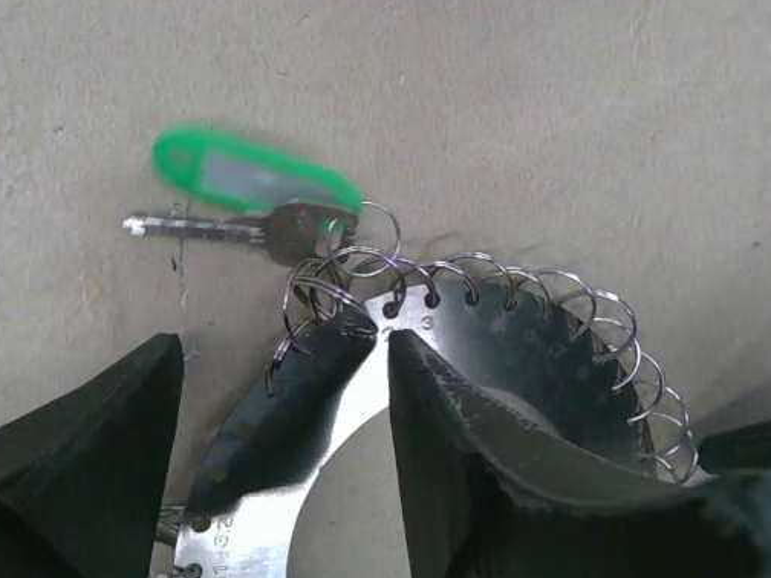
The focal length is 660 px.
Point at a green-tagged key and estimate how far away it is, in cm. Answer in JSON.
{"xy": [240, 175], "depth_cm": 15.8}
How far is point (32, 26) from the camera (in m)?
0.143
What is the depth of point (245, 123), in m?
0.157
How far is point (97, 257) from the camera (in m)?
0.152
